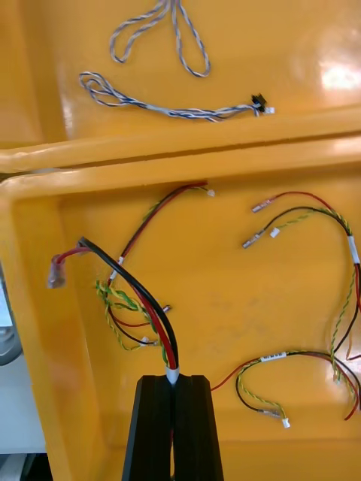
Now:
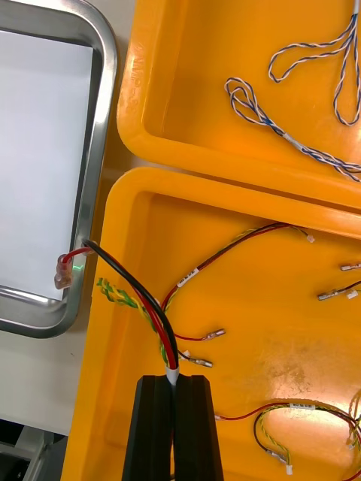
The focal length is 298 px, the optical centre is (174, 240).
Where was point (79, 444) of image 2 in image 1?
[57, 451]
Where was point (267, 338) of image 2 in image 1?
[213, 301]
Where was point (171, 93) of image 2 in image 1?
[37, 107]
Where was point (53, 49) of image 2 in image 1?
out of view
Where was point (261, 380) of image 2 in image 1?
[224, 343]
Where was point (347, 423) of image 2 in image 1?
[324, 359]
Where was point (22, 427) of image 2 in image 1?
hidden
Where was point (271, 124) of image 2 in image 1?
[132, 101]
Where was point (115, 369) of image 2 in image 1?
[87, 374]
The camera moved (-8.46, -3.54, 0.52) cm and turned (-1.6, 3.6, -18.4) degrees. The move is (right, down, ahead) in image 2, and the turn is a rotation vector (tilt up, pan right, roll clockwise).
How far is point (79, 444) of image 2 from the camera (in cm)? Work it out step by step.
Match in image 1: (57, 451)
Lens distortion: too large to triangulate
Estimated depth ≈ 23.1 cm
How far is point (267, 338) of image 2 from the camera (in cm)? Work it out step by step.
Match in image 1: (213, 301)
Lens distortion: small
Without the rotation = (213, 301) rotated by (1.6, -3.6, 18.4) degrees = (175, 298)
Parallax in x = 175 − 267 = -92 px
Pixels from centre = 175 − 174 = 1 px
Depth = (focal length × move right − pixels from centre × move ahead) / parallax = (298 × (-8.46) − 1 × 0.52) / (-92) = (-2521.08 − 0.52) / (-92) = -2521.6 / (-92) = 27.4 cm
